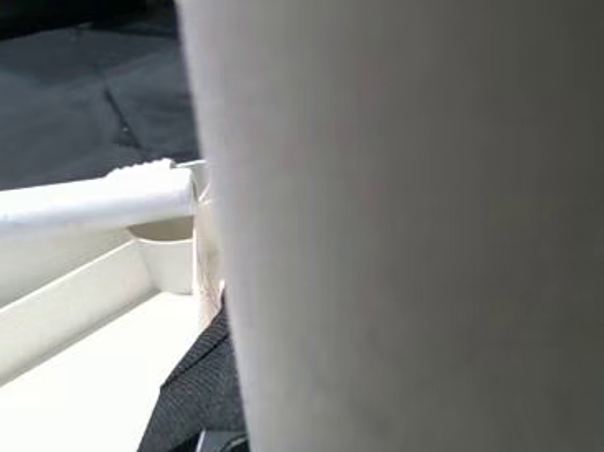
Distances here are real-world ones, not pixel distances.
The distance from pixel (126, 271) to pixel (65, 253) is 2.8 cm.
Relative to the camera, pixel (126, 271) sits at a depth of 31.9 cm.
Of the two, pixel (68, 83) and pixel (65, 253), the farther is pixel (68, 83).
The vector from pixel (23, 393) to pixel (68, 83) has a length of 39.1 cm.
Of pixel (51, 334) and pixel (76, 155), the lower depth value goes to pixel (51, 334).
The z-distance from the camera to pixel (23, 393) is 29.2 cm.
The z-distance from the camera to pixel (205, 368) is 7.6 cm.
